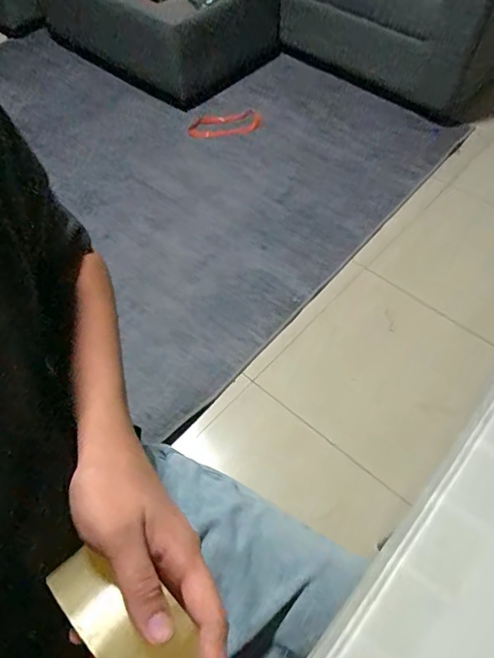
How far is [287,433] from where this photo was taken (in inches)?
45.70

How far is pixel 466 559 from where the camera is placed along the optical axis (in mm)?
329

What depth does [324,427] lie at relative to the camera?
1.167 m

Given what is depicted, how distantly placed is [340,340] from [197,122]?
98.2cm

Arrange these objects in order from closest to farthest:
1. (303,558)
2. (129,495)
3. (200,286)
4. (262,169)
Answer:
(129,495)
(303,558)
(200,286)
(262,169)

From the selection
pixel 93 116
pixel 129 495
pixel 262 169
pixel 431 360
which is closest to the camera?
pixel 129 495

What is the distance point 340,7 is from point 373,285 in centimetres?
106.9

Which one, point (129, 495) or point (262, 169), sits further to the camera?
point (262, 169)

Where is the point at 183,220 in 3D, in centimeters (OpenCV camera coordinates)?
(-19.4, -33.4, 151.6)

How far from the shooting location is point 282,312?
135.0 cm

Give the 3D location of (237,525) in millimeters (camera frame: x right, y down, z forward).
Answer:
(-10, 196, 492)

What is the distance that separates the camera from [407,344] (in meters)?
1.292

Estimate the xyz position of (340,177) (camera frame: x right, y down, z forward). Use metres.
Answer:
(0.316, -0.510, 1.660)

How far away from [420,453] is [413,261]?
1.158 m

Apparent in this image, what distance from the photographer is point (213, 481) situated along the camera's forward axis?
22.46 inches

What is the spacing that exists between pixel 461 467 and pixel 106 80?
2063mm

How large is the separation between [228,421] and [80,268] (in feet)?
2.590

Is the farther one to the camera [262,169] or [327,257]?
[262,169]

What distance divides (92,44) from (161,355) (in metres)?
1.429

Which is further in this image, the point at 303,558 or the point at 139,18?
the point at 139,18

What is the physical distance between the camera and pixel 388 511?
103.6cm

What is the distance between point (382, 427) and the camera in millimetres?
1160

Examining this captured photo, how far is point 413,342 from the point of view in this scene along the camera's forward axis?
1.295 m
